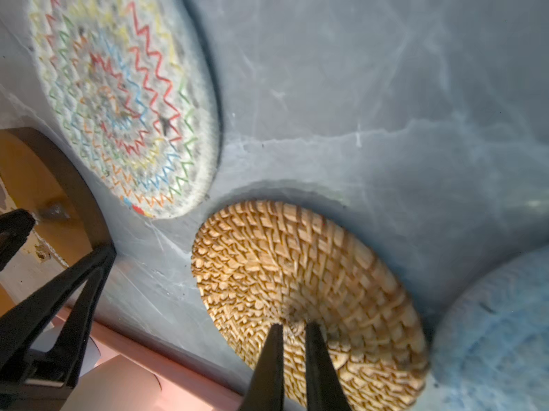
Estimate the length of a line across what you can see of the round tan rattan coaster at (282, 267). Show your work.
True size ≈ 9.8 cm
Opposite edges: (206, 221), (416, 396)
Apparent size = √((416 - 206)² + (396 - 221)²) = 273 px
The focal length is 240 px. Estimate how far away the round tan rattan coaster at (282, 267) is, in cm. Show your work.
Depth = focal length · true size / apparent size = 240 · 9.8 / 273 = 8.6 cm
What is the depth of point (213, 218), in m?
0.099
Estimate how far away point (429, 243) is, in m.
0.067
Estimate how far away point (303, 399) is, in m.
0.115
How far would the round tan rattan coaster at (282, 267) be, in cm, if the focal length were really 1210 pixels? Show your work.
Depth = focal length · true size / apparent size = 1210 · 9.8 / 273 = 43.4 cm
